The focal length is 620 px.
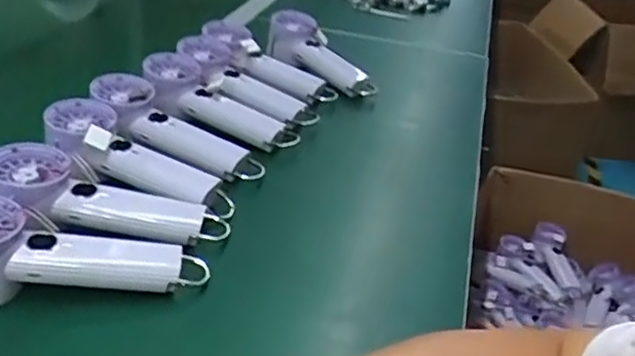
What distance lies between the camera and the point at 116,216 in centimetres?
50.2

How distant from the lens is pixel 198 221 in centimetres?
51.3

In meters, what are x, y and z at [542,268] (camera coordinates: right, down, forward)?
(0.482, 0.194, 1.332)

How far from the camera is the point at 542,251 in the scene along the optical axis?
1.34m

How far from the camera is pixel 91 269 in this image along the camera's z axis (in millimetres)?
445

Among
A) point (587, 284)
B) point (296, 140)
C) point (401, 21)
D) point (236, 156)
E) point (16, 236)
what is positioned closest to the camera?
point (16, 236)

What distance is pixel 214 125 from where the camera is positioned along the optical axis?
2.231 feet

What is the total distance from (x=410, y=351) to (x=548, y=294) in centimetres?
100.8

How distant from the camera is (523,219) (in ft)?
4.46

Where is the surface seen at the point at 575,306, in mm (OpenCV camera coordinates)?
(523, 260, 1257)

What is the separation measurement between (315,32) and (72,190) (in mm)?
463

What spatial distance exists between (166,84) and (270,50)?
0.26 meters

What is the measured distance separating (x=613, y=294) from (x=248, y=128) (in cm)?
96.2

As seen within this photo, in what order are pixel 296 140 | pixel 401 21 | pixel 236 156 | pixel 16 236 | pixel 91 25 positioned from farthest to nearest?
1. pixel 91 25
2. pixel 401 21
3. pixel 296 140
4. pixel 236 156
5. pixel 16 236

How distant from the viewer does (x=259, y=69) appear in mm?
781

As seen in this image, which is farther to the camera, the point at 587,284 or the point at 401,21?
the point at 587,284

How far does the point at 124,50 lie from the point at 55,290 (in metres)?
1.36

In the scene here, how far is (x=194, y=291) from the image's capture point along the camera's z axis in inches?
18.70

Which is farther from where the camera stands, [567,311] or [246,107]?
[567,311]

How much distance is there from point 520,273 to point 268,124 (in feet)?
2.67

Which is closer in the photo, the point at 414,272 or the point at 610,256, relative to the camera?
the point at 414,272

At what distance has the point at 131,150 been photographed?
0.57 m

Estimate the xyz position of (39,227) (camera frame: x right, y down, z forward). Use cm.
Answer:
(-20.6, 3.7, 45.6)
